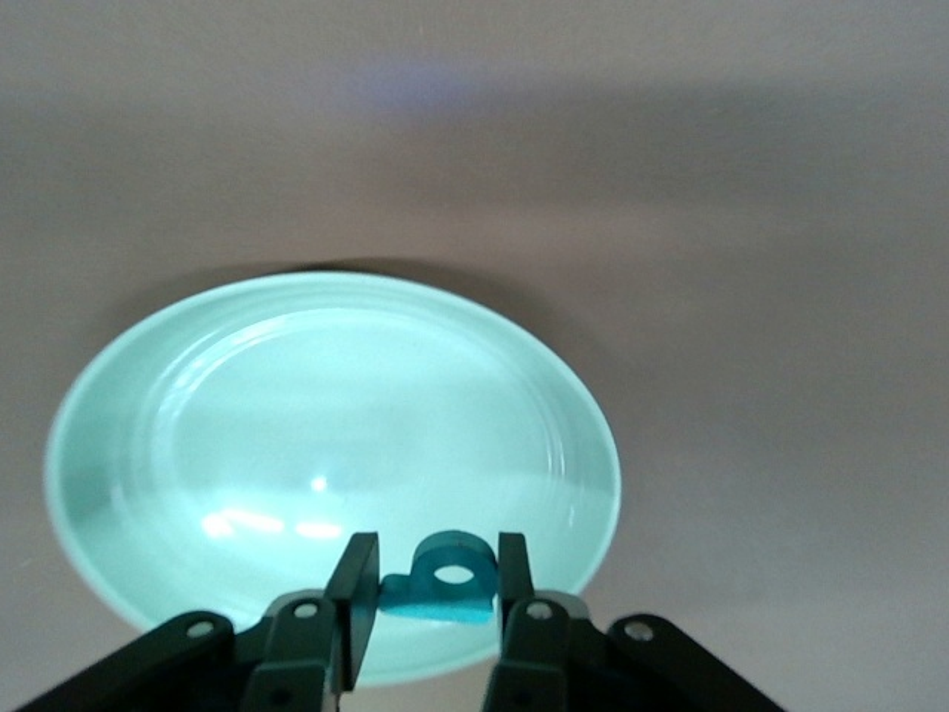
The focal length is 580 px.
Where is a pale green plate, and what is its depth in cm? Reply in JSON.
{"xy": [278, 416], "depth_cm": 20.6}
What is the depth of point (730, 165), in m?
0.18
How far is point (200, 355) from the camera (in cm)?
18.8
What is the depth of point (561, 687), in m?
0.09
